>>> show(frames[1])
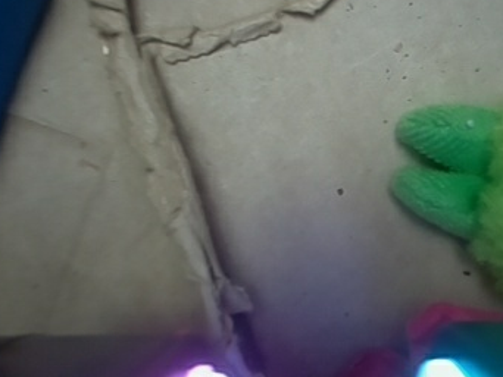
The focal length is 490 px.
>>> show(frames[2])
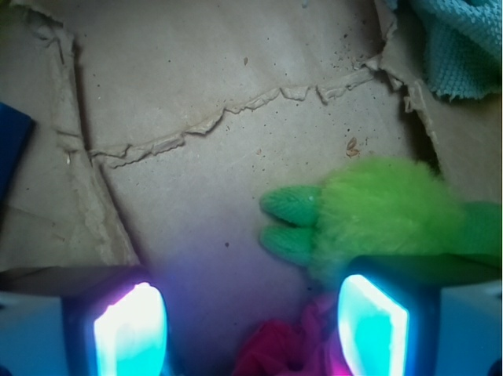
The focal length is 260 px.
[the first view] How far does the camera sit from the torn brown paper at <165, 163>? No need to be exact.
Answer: About 95mm.
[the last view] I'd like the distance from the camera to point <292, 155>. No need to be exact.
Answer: That's 91mm.
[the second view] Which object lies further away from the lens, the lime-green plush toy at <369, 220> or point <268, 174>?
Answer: Probably point <268, 174>.
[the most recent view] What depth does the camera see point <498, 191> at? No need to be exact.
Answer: That's 93mm.
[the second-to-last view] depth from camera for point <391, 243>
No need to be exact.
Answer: Roughly 97mm.
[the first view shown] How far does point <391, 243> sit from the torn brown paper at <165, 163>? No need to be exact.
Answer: About 48mm, straight-line.
